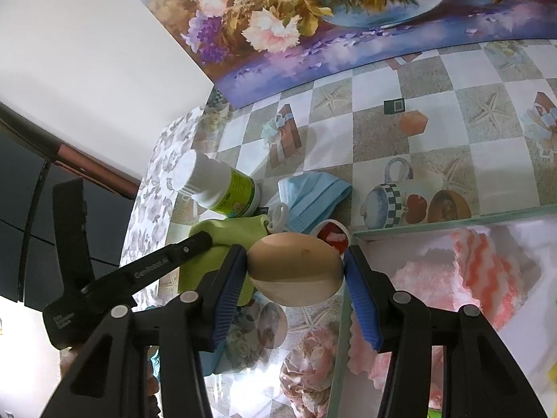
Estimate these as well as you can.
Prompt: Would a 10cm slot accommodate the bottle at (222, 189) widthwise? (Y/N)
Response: Y

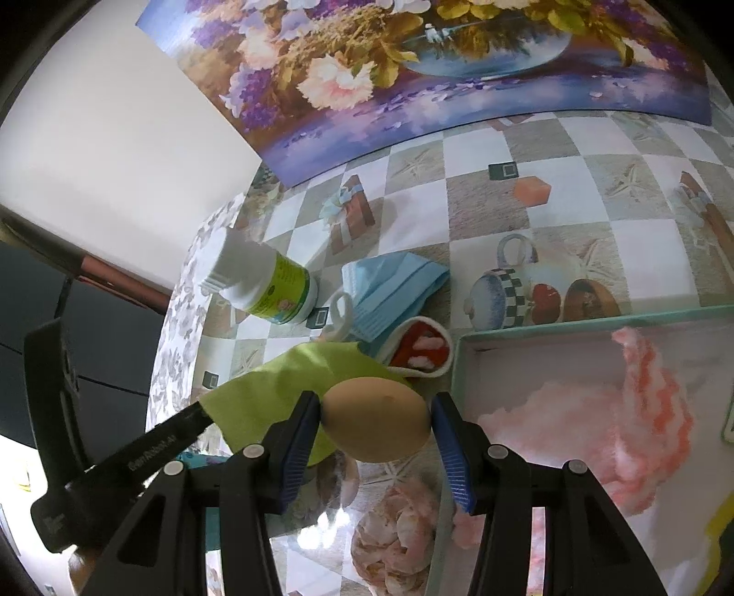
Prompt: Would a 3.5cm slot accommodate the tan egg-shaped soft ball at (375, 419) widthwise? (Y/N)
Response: N

